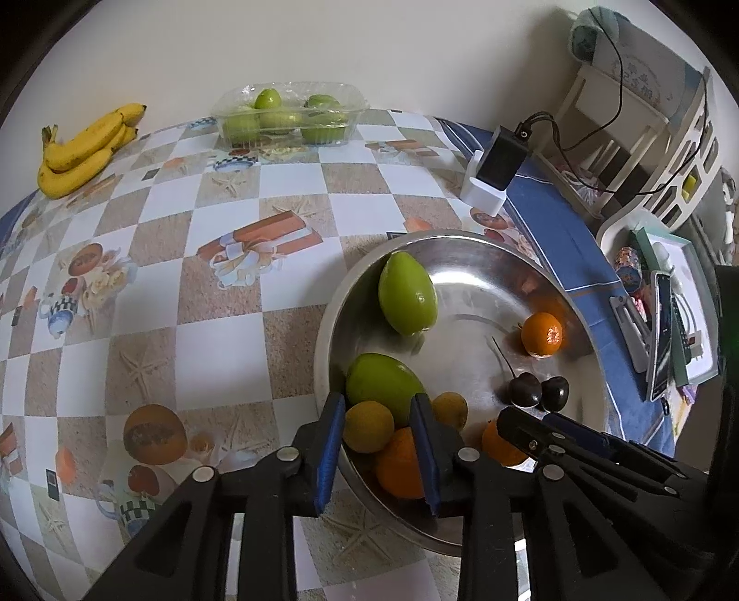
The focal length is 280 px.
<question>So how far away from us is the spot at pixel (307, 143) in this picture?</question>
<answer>Approximately 28.6 cm.</answer>
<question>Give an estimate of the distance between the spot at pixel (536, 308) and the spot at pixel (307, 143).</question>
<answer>About 31.3 cm, straight-line.</answer>
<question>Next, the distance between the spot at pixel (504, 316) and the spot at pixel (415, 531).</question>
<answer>That's roughly 18.4 cm.</answer>
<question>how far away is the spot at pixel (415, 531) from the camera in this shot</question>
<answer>I'd say 11.4 cm.</answer>
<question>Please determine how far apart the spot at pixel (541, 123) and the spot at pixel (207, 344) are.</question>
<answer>Best guess: 71.2 cm.</answer>
